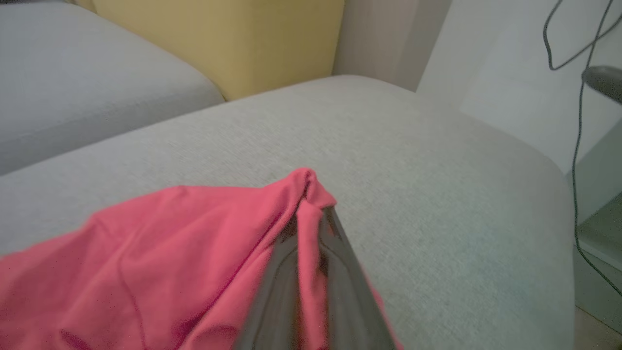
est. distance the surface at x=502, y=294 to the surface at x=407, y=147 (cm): 19.3
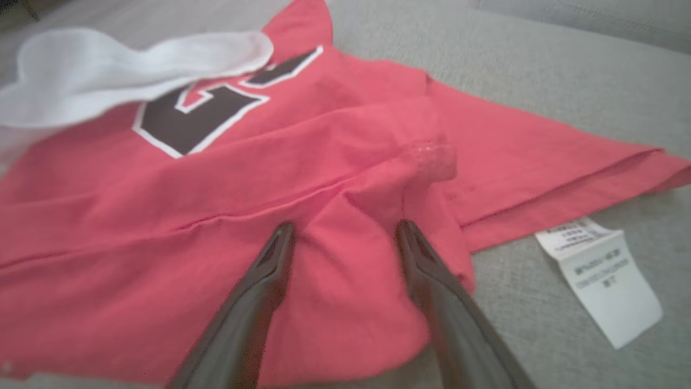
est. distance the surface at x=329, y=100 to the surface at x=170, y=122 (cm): 7.4
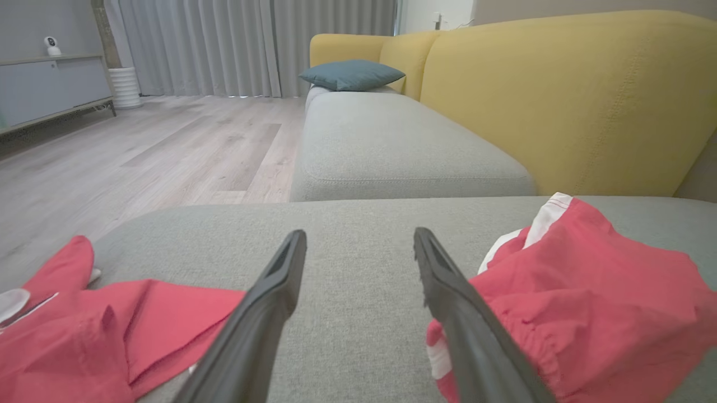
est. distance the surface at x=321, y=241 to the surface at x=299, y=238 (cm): 21.2
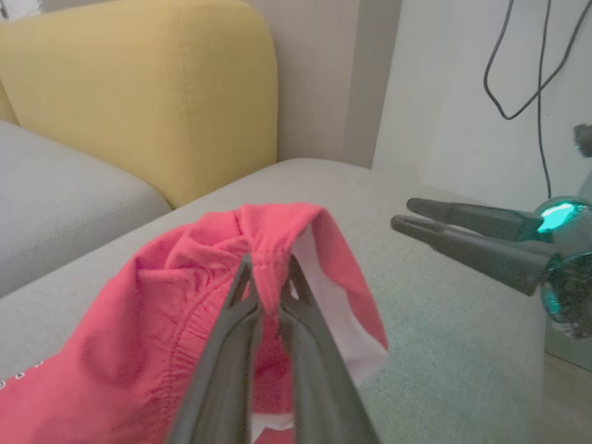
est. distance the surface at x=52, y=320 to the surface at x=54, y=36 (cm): 83.5
